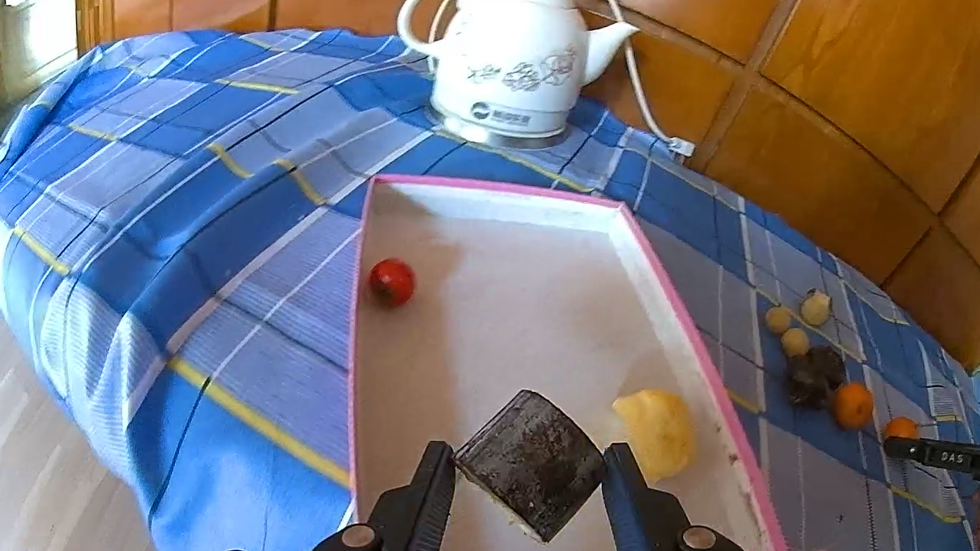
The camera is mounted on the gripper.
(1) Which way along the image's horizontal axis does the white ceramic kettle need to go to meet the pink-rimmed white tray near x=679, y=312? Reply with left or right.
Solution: Right.
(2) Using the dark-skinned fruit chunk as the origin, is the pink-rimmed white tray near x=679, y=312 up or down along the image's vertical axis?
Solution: Up.
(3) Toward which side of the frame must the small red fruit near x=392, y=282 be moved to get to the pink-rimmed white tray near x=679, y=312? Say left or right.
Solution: Right.
